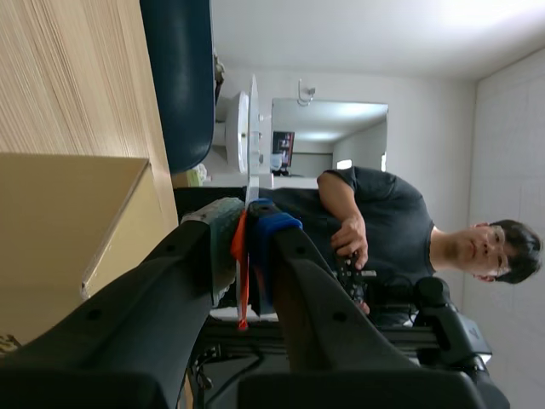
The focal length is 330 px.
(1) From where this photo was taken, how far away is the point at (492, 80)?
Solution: 225.1 centimetres
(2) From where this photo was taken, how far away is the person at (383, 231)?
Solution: 97.6 centimetres
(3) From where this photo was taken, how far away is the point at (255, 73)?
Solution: 243.3 centimetres
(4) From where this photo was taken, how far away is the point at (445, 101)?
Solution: 241.9 centimetres
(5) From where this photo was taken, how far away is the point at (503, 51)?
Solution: 194.7 centimetres
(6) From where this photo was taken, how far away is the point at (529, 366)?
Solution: 192.4 centimetres
